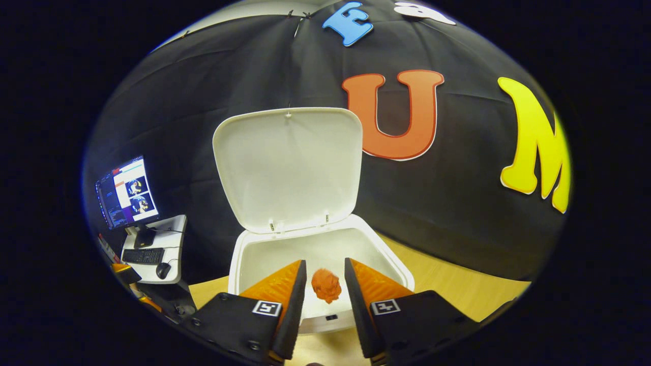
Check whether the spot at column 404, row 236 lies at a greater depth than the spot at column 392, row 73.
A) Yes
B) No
A)
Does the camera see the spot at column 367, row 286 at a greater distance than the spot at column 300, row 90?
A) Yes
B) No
B)
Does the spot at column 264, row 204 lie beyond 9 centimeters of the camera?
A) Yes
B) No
A)
